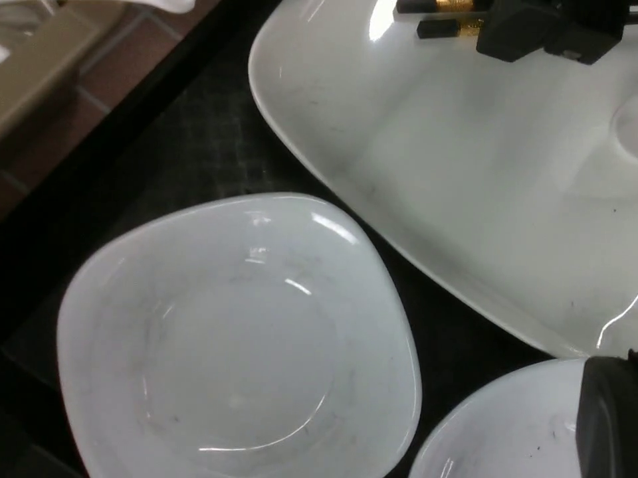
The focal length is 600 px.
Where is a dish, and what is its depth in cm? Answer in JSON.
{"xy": [240, 369], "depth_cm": 24.6}
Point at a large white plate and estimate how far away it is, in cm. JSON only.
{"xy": [447, 137], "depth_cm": 29.2}
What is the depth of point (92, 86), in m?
0.257
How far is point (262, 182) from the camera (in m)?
0.266
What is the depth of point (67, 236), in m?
0.243
